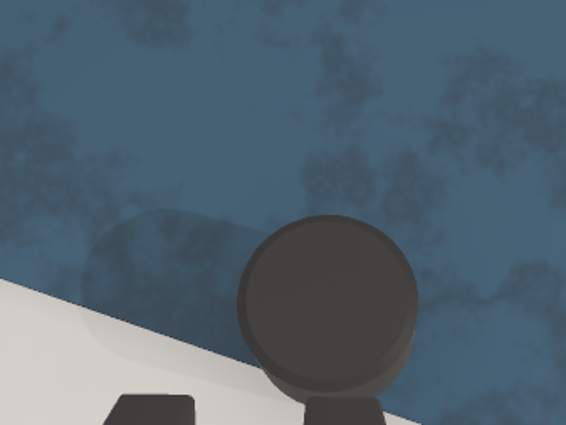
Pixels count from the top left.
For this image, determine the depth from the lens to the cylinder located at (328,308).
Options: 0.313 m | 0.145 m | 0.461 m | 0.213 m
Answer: 0.145 m
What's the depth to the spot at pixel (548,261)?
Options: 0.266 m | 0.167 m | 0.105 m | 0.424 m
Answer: 0.167 m
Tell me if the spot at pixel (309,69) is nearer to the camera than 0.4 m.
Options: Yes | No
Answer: Yes
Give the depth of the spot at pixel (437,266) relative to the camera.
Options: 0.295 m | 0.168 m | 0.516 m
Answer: 0.168 m
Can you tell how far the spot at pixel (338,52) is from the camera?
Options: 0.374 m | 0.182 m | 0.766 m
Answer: 0.182 m
